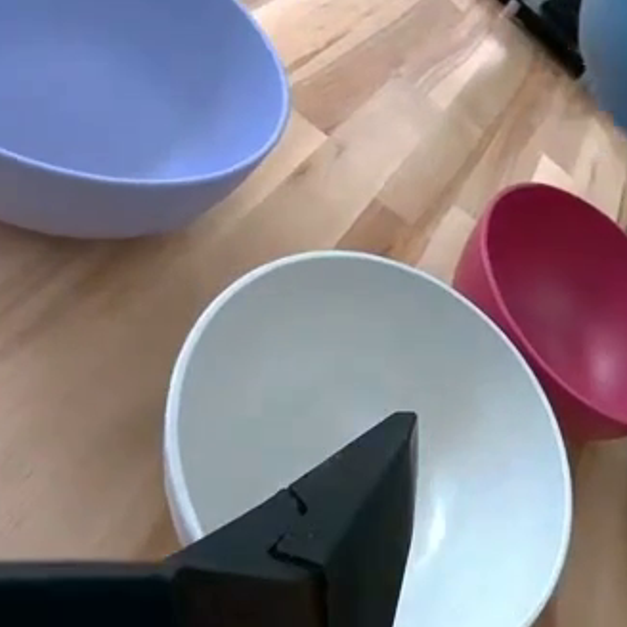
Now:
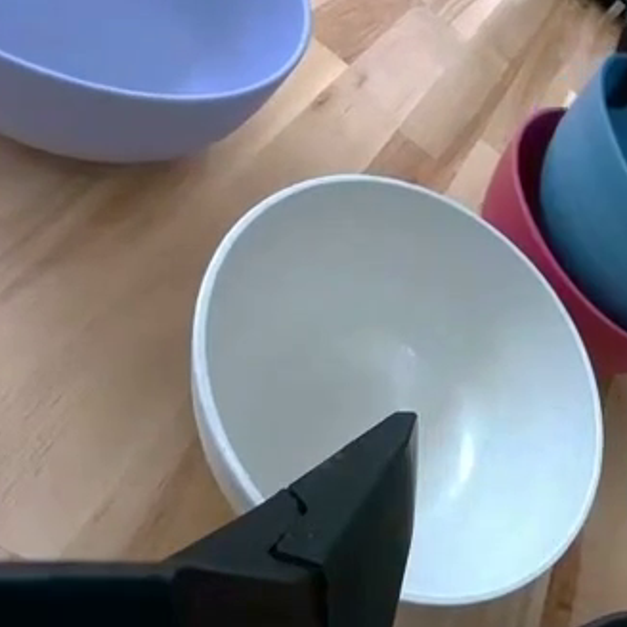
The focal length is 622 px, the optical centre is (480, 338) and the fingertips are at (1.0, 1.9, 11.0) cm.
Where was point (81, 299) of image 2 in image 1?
[58, 371]
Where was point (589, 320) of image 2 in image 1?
[558, 387]
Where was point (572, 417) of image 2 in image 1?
[541, 483]
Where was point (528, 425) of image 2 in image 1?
[498, 491]
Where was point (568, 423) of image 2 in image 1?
[537, 489]
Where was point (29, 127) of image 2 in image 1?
[12, 208]
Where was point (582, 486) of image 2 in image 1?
[550, 554]
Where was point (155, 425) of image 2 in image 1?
[126, 496]
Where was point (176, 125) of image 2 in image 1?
[155, 205]
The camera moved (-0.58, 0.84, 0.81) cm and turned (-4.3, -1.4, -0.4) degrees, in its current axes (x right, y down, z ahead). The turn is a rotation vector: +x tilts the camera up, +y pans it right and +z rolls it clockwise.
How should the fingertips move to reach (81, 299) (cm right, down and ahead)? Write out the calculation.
Match in image 1: (58, 371)
Lens distortion: small, but the shift is too small to rely on once the turn is undone
Depth ≈ 22.3 cm
Right of the camera ≈ -14.5 cm
Down from the camera ≈ -1.4 cm
Offset = (right, down, depth) − fingertips = (-14.5, -1.4, 22.3) − (1.0, 1.9, 11.0) = (-15.5, -3.3, 11.3) cm
Would closing now pinch that exact spot? no
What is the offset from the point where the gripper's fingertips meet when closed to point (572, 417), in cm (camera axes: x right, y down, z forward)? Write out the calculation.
Match in image 1: (541, 483)
Lens distortion: small
Without the rotation = (541, 483) rotated by (4.3, 1.4, 0.4) degrees = (555, 435)
Disparity in y = 435 − 417 = 18 px
Pixels from centre = 435 − 338 = 97 px
Depth = (focal length × move down − pixels from centre × move ahead) / disparity = (622 × 0.84 − 97 × 0.81) / 18 = (522.48 − 78.57) / 18 = 443.91 / 18 = 24.7 cm
Right of the camera = (x − centre x) × depth / focal length = (572 − 480) × 24.7 / 622 = 3.7 cm
Down from the camera = (y − centre y) × depth / focal length = (417 − 338) × 24.7 / 622 = 3.1 cm
Offset = (right, down, depth) − fingertips = (3.7, 3.1, 24.7) − (1.0, 1.9, 11.0) = (2.7, 1.2, 13.7) cm
Would closing now pinch that exact spot? no
